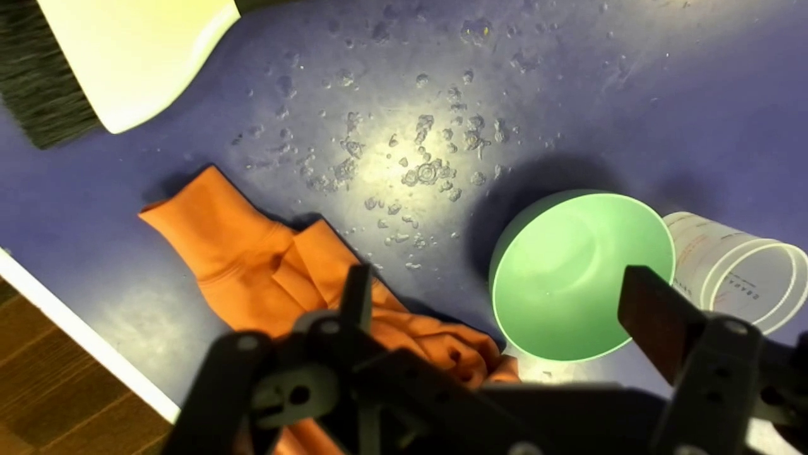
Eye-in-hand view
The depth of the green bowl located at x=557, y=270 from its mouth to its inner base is 6.3 cm.
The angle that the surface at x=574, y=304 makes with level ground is 47 degrees.
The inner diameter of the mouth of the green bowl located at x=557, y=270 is 16.0 cm.
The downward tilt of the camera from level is 68 degrees.
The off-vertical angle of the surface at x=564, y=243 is 87 degrees.
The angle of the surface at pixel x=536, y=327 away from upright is 29 degrees.
